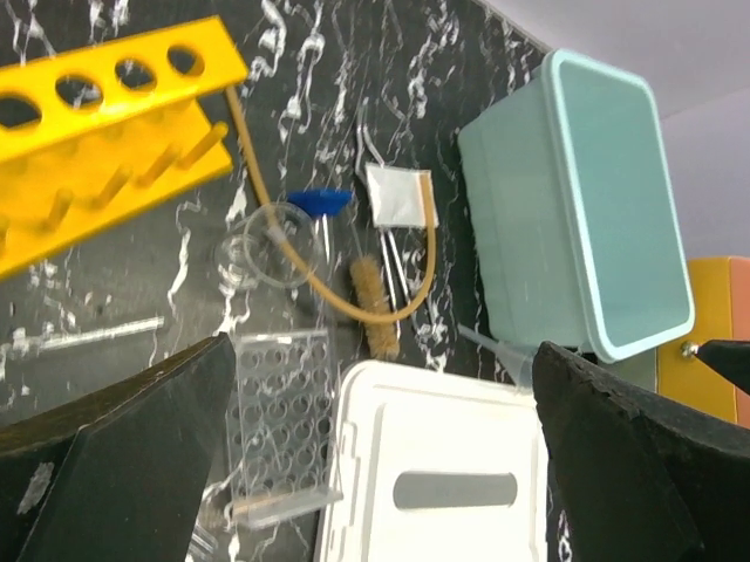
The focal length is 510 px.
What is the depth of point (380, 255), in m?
0.485
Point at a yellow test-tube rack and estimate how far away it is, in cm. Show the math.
Position in the image: (7, 196)
Edge pixels: (10, 66), (90, 234)
Size in pixels = √((90 − 10)² + (234 − 66)²) = 186 px
Physical size ≈ 10.8 cm
Depth = focal length × physical size ÷ size in pixels = 510 × 10.8 ÷ 186 = 29.6 cm
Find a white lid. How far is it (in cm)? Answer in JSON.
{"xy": [438, 432], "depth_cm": 47.9}
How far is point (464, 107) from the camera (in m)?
0.592
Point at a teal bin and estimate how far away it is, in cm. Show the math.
Position in the image: (563, 152)
Edge pixels: (543, 61), (600, 358)
Size in pixels = √((600 − 543)² + (358 − 61)²) = 302 px
Physical size ≈ 26.8 cm
Depth = focal length × physical size ÷ size in pixels = 510 × 26.8 ÷ 302 = 45.3 cm
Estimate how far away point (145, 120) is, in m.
0.350
